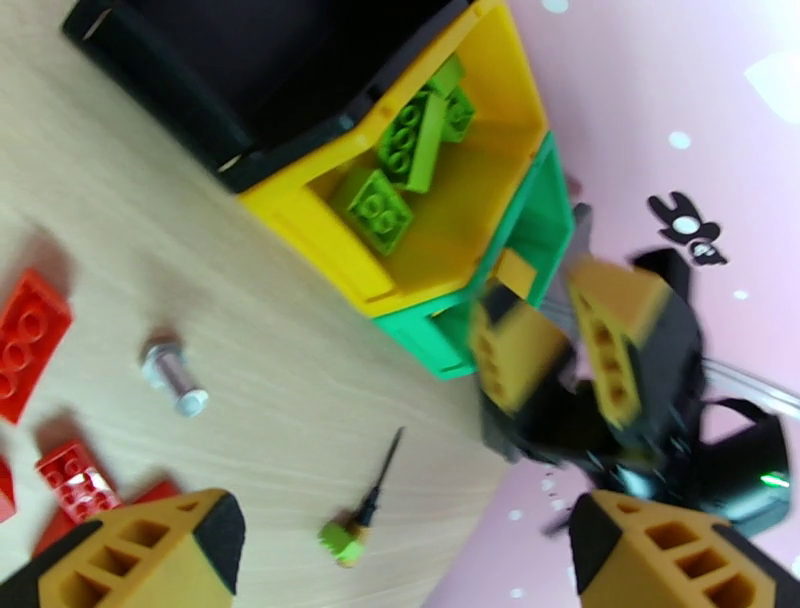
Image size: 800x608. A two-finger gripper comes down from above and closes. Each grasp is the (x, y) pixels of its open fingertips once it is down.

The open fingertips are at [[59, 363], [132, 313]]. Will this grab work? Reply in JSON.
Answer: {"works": false, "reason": "misses"}

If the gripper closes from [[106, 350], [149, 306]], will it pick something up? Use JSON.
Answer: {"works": false, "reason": "misses"}

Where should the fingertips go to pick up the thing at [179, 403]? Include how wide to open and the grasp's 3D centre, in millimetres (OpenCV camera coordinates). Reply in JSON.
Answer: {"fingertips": [[143, 395], [198, 349]], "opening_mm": 38, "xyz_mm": [-114, 29, 180]}

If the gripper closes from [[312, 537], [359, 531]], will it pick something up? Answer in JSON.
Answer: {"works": false, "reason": "blocked"}

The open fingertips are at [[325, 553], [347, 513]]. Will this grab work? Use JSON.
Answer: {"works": true}

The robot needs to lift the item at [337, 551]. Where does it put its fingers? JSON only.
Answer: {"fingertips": [[323, 551], [347, 516]]}

